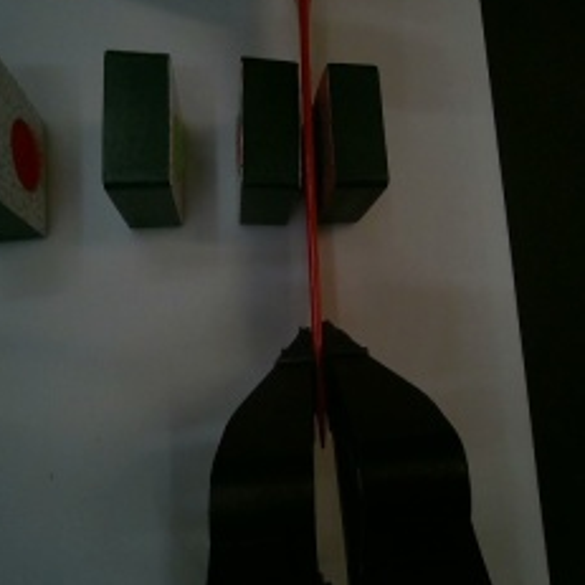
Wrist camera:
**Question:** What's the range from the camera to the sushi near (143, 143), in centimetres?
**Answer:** 11.7 centimetres.

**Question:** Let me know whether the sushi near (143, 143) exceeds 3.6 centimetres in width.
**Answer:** Nope.

